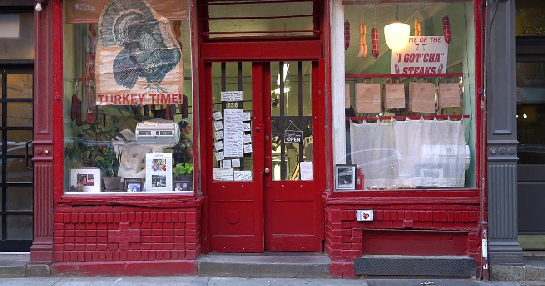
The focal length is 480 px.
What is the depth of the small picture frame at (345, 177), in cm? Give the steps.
Endpoints: (345, 164), (345, 190)
Physical size ≈ 32.7 cm
Apparent size = 190 − 164 = 26 px
Distance from the camera = focal length × physical size ÷ apparent size = 480 × 32.7 ÷ 26 = 603.7 cm
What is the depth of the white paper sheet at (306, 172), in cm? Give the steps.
Endpoints: (306, 161), (306, 180)
Physical size ≈ 25.5 cm
Apparent size = 180 − 161 = 19 px
Distance from the camera = focal length × physical size ÷ apparent size = 480 × 25.5 ÷ 19 = 644.2 cm
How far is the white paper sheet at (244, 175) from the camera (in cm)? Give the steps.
Endpoints: (233, 176), (252, 175)
Physical size ≈ 24.2 cm
Apparent size = √((252 − 233)² + (176 − 175)²) = 19 px
Distance from the camera = focal length × physical size ÷ apparent size = 480 × 24.2 ÷ 19 = 611.4 cm
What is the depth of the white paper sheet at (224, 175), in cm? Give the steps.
Endpoints: (213, 174), (233, 174)
Physical size ≈ 27.7 cm
Apparent size = 233 − 213 = 20 px
Distance from the camera = focal length × physical size ÷ apparent size = 480 × 27.7 ÷ 20 = 664.8 cm
